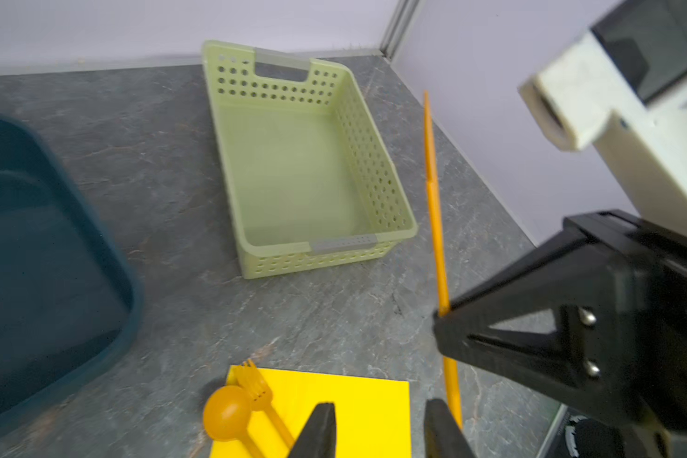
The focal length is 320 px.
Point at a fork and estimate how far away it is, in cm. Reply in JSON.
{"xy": [249, 377], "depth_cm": 31.6}
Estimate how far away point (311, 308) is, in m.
0.38
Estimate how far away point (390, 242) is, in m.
0.40
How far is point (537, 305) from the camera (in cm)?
12.7
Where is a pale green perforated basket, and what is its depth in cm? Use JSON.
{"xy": [314, 188], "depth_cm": 46.1}
